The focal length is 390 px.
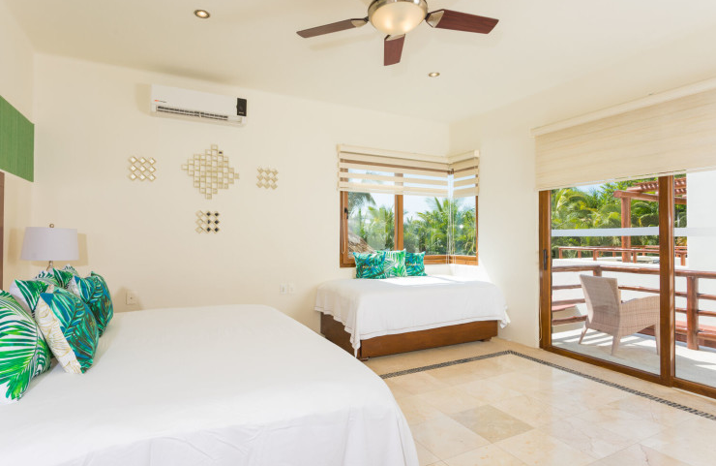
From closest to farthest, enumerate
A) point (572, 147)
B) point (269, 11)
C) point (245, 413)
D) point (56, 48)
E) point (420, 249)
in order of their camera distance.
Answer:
1. point (245, 413)
2. point (269, 11)
3. point (56, 48)
4. point (572, 147)
5. point (420, 249)

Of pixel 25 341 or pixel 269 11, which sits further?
pixel 269 11

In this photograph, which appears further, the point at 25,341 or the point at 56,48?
the point at 56,48

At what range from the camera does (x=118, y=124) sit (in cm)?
325

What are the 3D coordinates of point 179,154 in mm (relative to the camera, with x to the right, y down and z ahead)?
(-1617, -709, 3465)

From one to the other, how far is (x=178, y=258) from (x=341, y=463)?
274 cm

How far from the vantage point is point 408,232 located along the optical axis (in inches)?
188

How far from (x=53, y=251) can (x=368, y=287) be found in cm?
243

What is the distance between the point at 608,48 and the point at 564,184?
112 centimetres

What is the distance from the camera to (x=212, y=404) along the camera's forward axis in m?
1.21

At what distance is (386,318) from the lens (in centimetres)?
343

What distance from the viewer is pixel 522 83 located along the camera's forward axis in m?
3.63

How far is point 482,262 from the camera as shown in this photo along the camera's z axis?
4.53 m

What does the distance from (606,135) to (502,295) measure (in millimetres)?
1794

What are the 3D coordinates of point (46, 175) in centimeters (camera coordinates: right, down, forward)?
(-250, -46, 304)

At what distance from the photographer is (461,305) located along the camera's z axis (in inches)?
150

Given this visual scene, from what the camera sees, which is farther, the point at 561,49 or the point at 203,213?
the point at 203,213

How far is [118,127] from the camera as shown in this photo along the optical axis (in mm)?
3251

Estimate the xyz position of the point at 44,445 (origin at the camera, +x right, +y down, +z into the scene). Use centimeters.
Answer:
(-81, 55, 99)

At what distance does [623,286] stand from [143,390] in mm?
3485

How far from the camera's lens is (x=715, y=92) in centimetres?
263

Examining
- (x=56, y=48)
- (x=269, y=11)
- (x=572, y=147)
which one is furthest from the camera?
(x=572, y=147)

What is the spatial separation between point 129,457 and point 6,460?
0.27 meters
